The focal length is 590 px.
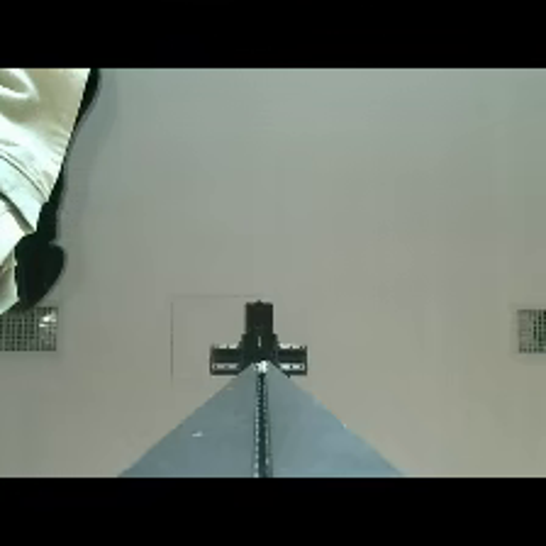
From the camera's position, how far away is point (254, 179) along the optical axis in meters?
0.467

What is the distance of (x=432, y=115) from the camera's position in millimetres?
463

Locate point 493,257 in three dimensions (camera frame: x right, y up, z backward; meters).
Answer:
(0.185, 0.020, -0.454)

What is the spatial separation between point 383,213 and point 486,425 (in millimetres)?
180

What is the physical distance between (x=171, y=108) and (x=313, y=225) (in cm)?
14.8

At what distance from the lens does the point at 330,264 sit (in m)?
0.459

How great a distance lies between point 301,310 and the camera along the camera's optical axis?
45.9 centimetres

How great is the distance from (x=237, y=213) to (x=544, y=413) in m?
0.281

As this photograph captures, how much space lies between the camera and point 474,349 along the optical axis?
0.452m

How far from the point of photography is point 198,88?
47.2 centimetres

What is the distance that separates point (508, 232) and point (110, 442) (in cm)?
35.1

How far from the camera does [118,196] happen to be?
47.0cm

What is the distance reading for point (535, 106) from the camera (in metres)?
0.460

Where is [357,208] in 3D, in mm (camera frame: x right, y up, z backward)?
(81, 59, -462)

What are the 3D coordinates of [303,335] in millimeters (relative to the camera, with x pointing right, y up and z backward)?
(38, -41, -458)

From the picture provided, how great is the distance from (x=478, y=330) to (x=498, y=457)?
98 millimetres

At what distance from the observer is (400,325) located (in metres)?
0.455

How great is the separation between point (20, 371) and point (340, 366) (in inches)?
9.93
